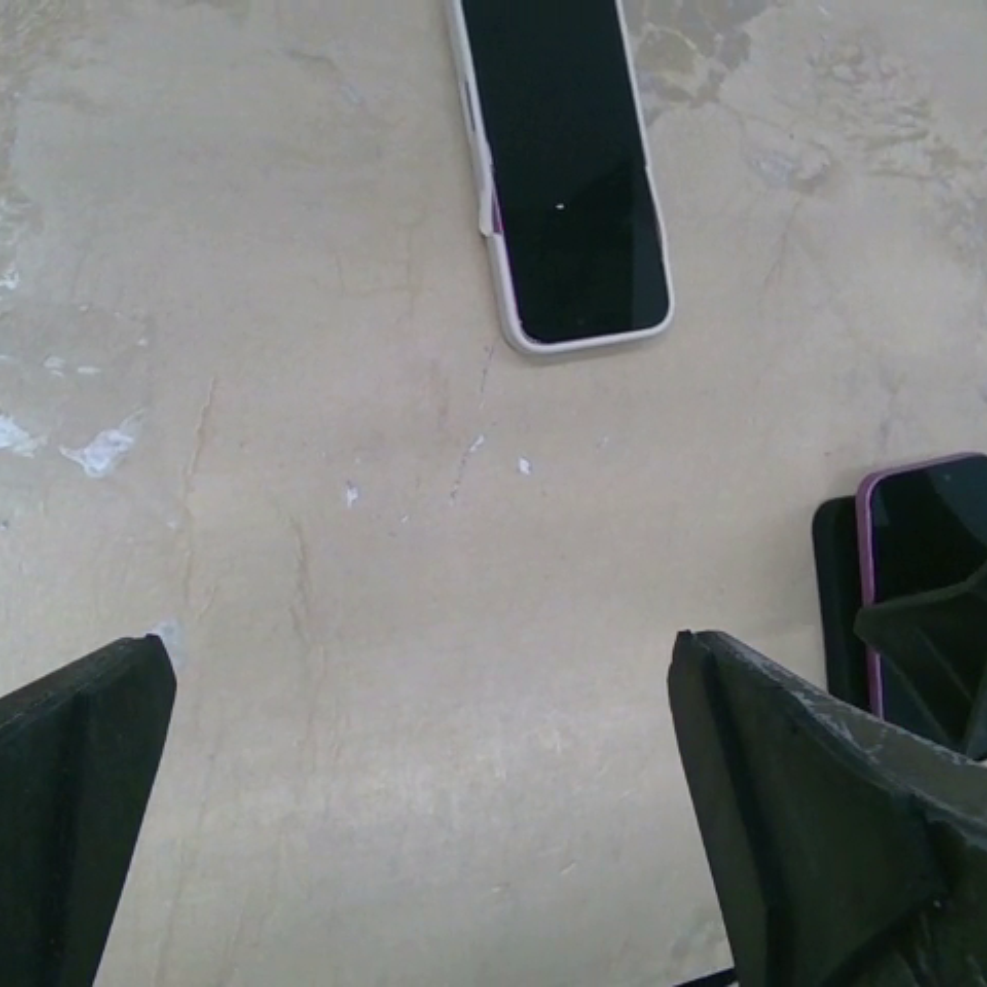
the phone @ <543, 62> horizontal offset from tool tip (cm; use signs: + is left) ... -3.7
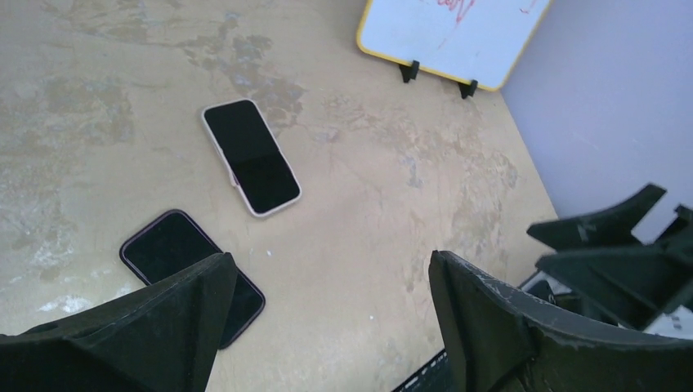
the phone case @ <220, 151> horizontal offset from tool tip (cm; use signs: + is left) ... 14.9
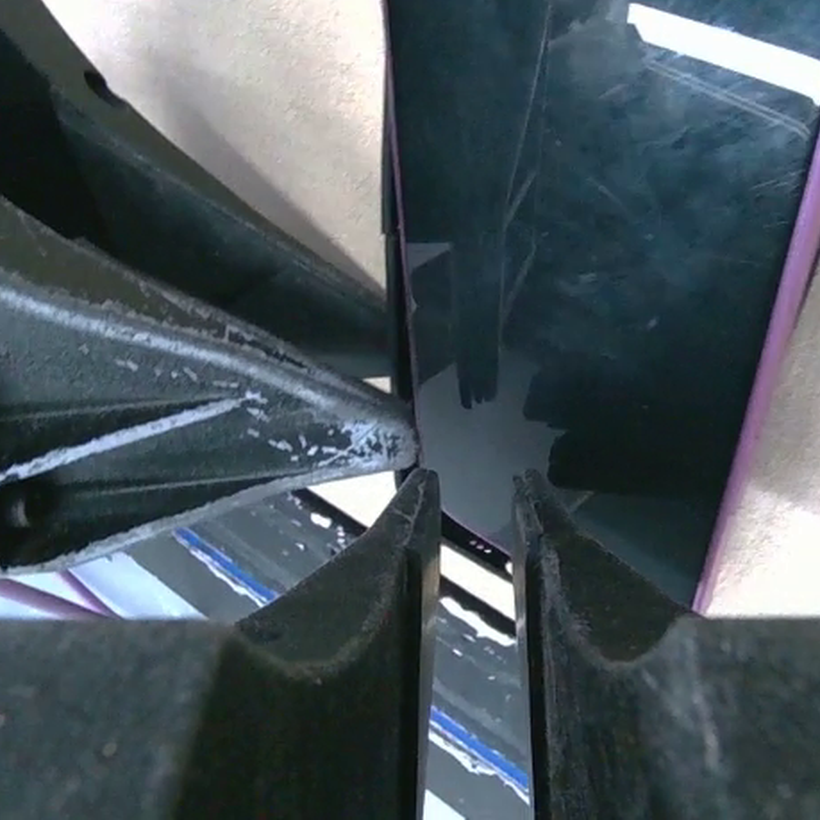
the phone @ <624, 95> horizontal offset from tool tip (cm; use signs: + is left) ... -2.1
